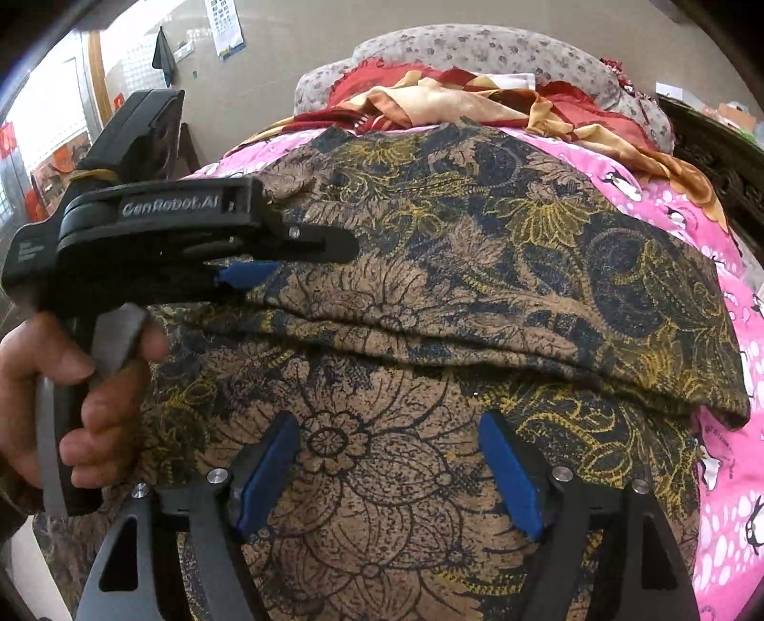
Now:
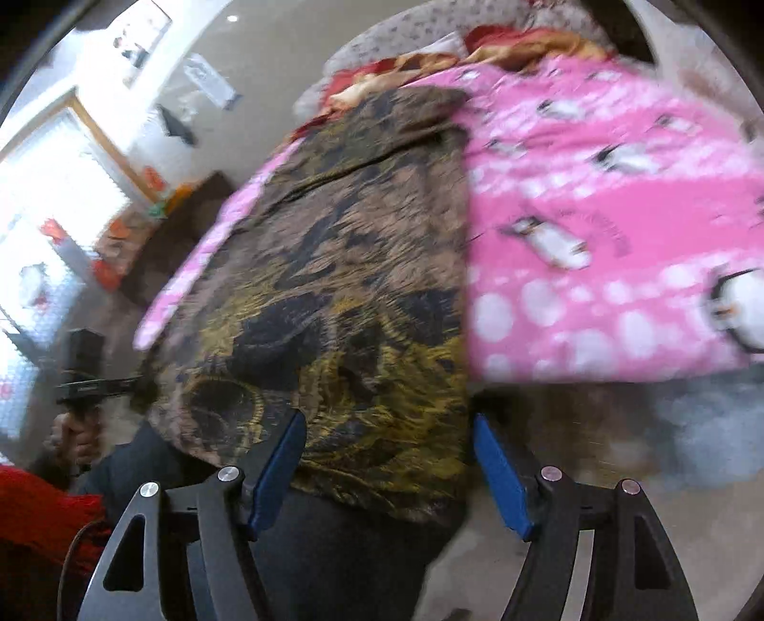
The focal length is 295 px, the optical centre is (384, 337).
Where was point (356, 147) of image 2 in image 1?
[476, 273]
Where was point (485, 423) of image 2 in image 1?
on the gripper
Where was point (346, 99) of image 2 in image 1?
[405, 102]
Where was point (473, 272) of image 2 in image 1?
out of view
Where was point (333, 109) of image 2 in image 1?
[374, 107]
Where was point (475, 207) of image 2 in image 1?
out of view
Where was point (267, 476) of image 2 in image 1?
on the gripper
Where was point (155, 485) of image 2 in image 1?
on the gripper
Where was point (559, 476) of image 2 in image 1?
on the gripper
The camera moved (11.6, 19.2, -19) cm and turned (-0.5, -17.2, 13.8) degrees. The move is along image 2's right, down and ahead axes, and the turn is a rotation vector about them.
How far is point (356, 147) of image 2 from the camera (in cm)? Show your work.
Same point in image 1: (476, 273)
Lens distortion: too large to triangulate
Depth by eye ≈ 31.9 cm
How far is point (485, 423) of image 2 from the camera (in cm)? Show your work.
Same point in image 1: it moves with the camera, so can't triangulate
Depth by eye ≈ 10.1 cm
